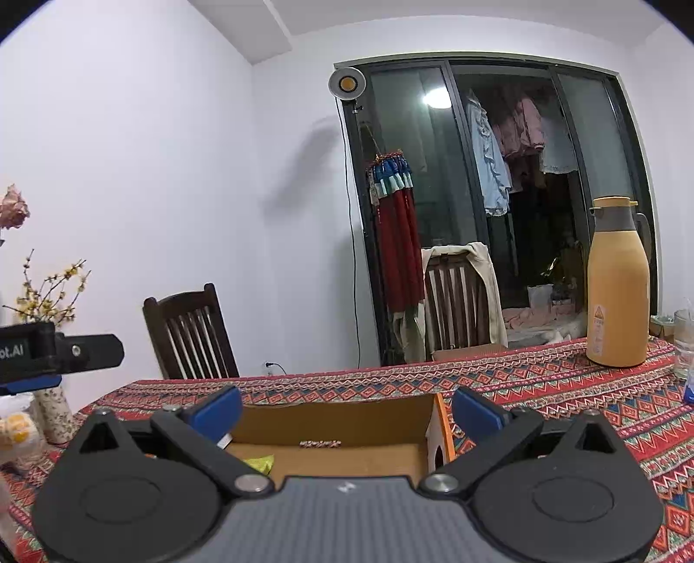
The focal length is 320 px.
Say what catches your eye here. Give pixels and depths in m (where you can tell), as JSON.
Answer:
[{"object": "table", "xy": [542, 381], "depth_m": 0.480}, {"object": "open cardboard box", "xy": [347, 422], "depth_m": 0.406}, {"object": "yellow thermos", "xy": [618, 295], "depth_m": 0.422}, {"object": "glass", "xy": [685, 342]}]

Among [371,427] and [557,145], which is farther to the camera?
[557,145]

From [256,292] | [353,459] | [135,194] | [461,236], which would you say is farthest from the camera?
[461,236]

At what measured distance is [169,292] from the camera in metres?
1.032

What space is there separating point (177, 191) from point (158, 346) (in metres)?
0.617

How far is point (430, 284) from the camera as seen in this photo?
5.258 feet

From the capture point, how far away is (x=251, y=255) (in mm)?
1738

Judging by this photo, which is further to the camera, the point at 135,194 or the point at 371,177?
the point at 371,177

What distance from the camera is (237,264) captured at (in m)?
1.559

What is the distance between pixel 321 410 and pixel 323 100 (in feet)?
6.745

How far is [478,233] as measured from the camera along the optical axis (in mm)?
1902

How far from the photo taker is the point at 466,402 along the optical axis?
0.111 metres

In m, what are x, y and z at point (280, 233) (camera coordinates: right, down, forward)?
(-0.420, -0.499, 1.952)

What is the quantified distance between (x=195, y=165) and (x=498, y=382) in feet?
4.616

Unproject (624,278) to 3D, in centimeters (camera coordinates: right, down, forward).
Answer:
(48.5, -6.0, 40.9)

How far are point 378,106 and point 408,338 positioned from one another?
155.9cm

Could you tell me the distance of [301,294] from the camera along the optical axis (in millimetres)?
2004

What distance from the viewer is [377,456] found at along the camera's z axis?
15.02 inches
